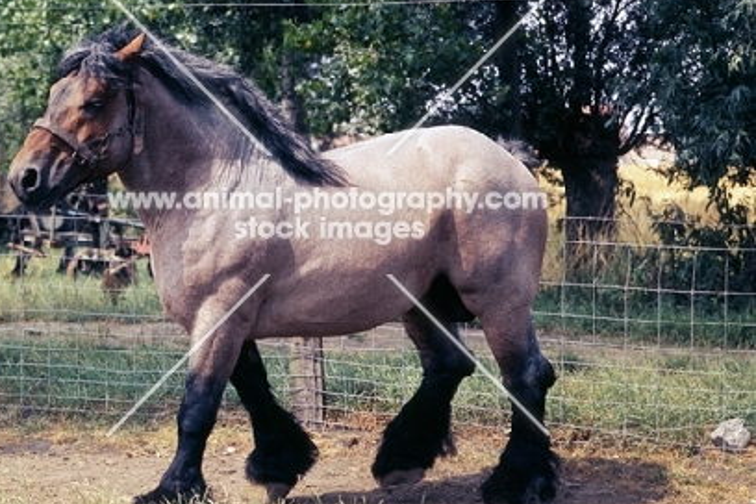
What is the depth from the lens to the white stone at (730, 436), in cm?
687.1
